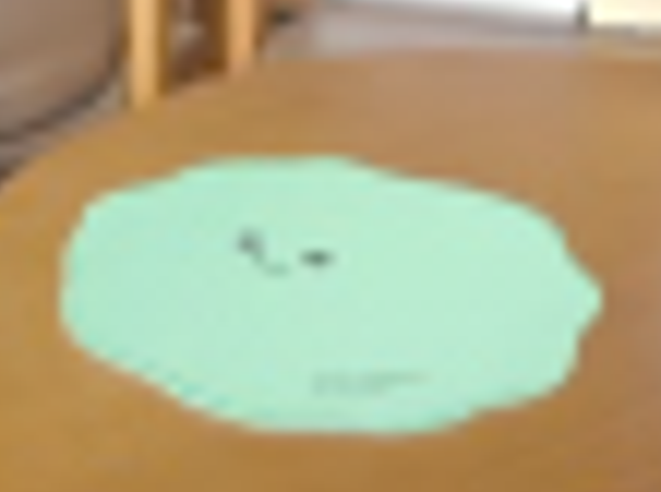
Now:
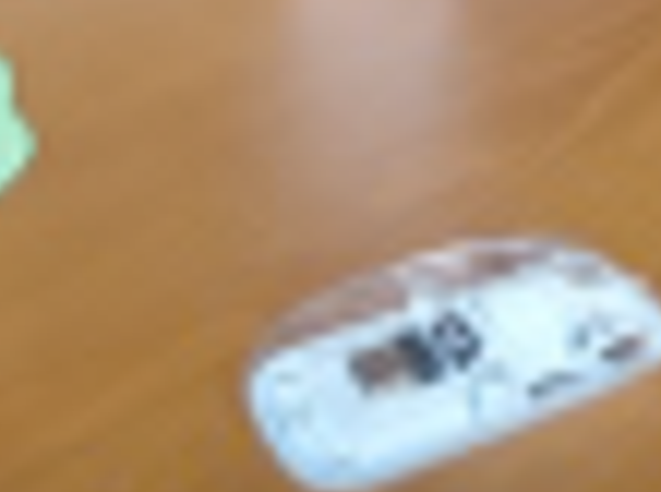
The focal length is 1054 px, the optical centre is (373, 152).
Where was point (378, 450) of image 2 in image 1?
out of view
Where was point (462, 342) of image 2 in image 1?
out of view
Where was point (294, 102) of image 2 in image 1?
out of view
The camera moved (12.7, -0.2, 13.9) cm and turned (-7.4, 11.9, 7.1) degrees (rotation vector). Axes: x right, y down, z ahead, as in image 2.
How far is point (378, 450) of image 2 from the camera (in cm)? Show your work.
Same point in image 1: out of view, so can't triangulate
Depth by eye ≈ 23.9 cm
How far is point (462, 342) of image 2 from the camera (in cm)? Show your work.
Same point in image 1: out of view, so can't triangulate
Depth by eye ≈ 26.0 cm
